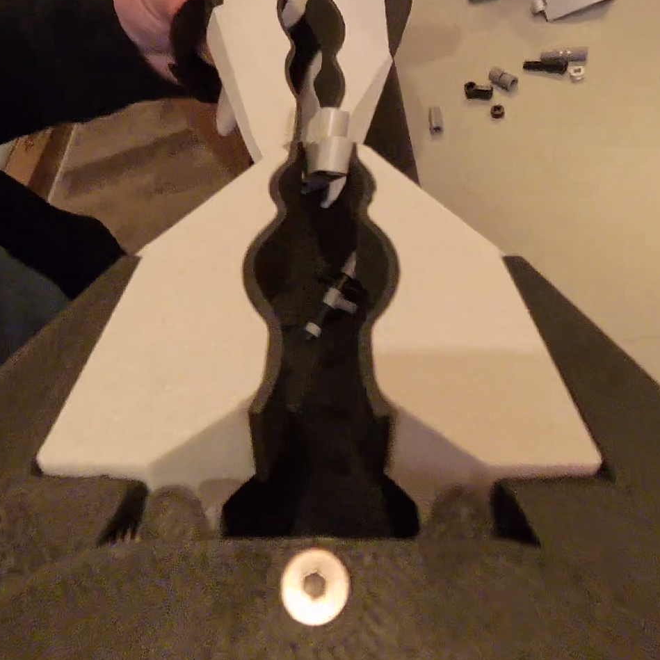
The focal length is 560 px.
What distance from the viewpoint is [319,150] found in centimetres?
13.0

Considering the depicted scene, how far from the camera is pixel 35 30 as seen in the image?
291 millimetres

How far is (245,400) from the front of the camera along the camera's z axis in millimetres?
74

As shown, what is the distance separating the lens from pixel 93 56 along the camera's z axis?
11.62 inches

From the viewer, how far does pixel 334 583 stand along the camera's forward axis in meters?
0.06

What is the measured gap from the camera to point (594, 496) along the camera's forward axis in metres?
0.07

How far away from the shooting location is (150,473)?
0.222 ft
